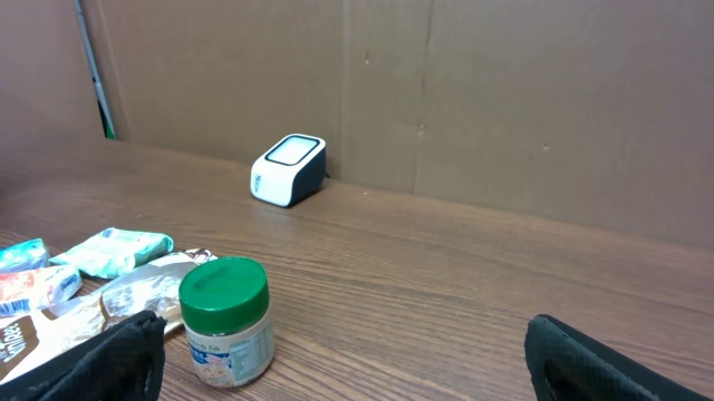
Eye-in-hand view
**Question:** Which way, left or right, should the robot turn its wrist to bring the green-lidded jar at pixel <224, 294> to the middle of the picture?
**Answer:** left

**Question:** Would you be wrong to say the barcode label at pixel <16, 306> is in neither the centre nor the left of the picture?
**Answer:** yes

